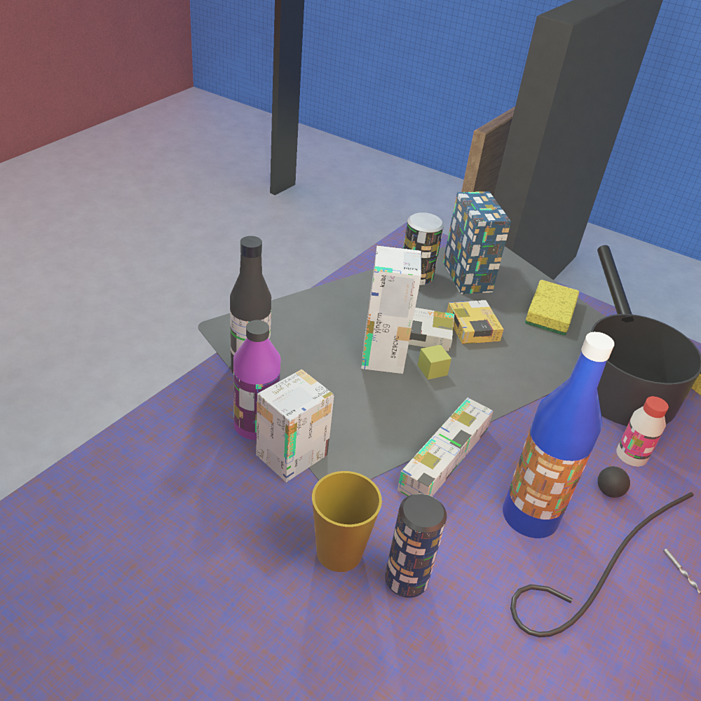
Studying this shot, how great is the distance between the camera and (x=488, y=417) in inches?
42.00

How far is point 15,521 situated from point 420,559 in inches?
19.56

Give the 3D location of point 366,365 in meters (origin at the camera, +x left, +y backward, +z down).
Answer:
(-0.025, -1.175, 0.024)

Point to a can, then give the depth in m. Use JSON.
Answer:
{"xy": [415, 545], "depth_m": 0.803}

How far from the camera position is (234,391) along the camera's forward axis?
3.309ft

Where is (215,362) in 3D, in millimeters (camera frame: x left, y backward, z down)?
(213, -1163, 18)

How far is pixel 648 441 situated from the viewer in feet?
3.412

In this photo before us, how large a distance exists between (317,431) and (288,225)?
243.3cm

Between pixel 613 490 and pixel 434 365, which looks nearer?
pixel 613 490

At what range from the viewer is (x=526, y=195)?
2.317 metres

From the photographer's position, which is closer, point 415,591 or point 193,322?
point 415,591

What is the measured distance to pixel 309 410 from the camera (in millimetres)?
934

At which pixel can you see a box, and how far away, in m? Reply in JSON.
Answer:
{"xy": [391, 308], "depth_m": 1.100}

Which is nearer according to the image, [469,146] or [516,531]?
[516,531]

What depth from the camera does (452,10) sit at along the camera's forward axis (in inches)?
133.97

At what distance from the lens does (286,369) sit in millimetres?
1162

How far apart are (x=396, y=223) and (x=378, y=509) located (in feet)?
8.805

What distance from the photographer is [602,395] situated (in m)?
1.130

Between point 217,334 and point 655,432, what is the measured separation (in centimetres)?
68.7
